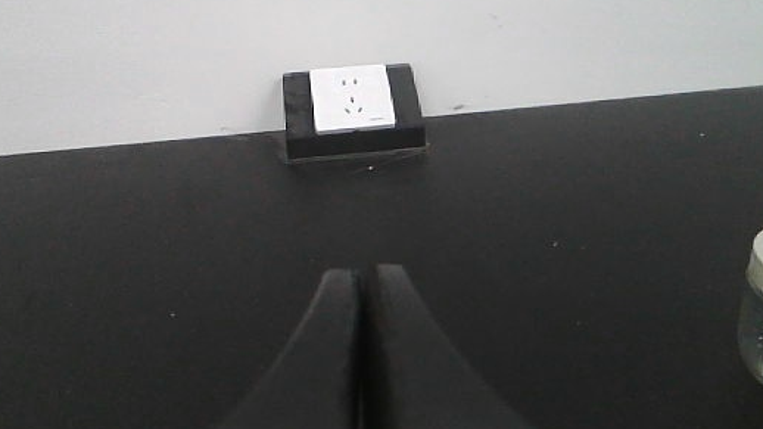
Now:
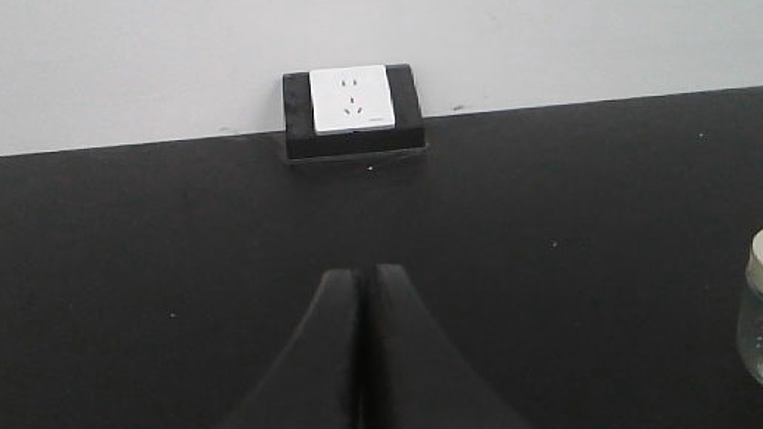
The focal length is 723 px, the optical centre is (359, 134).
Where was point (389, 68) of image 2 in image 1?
[389, 67]
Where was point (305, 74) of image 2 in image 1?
[305, 73]
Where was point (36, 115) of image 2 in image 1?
[36, 115]
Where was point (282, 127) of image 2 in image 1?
[282, 126]
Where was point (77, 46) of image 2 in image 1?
[77, 45]
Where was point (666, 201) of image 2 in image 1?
[667, 200]
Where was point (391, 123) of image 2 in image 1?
[391, 122]
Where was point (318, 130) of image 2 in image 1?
[319, 129]
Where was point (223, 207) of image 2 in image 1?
[223, 206]
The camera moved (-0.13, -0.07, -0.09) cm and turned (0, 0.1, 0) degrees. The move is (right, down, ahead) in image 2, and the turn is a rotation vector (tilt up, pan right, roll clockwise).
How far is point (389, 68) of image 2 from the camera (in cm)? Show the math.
In image 1: (389, 67)
Lens distortion: small
Corrected for the turn = (389, 67) rotated by (0, -0.1, 0) degrees = (388, 67)
Parallax in x = 388 - 389 = -1 px, too small to triangulate
Depth ≈ 80.2 cm
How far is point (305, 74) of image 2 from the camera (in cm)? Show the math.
In image 1: (305, 73)
Lens distortion: small
Corrected for the turn = (305, 73) rotated by (0, -0.1, 0) degrees = (304, 73)
Parallax in x = 304 - 305 = -1 px, too small to triangulate
Depth ≈ 79.2 cm
